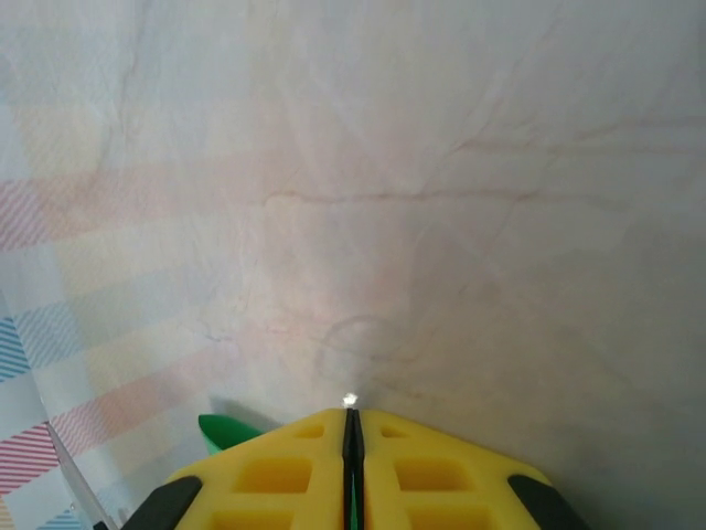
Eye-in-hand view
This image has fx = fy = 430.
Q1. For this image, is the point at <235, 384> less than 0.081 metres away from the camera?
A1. No.

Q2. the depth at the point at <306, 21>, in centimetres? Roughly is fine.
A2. 7

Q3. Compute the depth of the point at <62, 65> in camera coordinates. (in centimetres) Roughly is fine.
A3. 16

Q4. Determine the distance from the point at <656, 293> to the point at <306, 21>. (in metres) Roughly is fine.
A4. 0.07

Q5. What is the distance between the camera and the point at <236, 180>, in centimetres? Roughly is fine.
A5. 10

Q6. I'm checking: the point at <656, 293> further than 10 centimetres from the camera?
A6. No.

